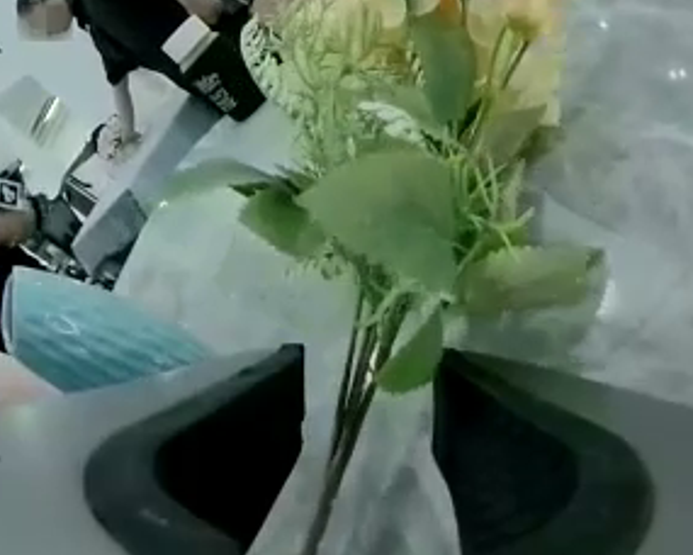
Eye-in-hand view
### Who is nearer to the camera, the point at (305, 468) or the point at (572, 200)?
The point at (572, 200).

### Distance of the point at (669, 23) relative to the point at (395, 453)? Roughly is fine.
0.23 m.

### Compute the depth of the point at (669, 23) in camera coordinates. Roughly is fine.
0.11 m.

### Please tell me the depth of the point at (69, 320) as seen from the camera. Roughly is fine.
0.15 m.

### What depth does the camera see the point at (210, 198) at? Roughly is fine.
0.42 m.

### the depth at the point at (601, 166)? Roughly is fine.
0.12 m.

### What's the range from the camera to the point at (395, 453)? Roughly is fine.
0.14 m.

